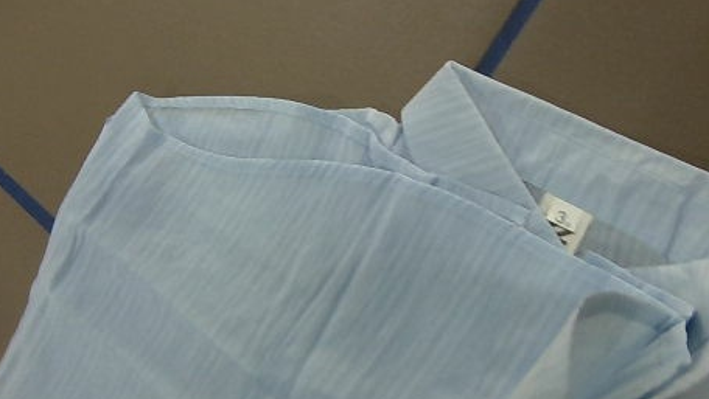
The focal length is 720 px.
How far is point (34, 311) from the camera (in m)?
0.451
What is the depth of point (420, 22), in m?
0.390
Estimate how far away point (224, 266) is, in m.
0.409
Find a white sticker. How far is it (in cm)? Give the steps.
Location: (565, 216)
Opposite edges: (544, 214), (584, 235)
Size in pixels = √((584 - 544)² + (235 - 214)²) = 45 px
Actual size ≈ 2.1 cm
Depth = focal length · actual size / size in pixels = 720 · 2.1 / 45 = 33.6 cm
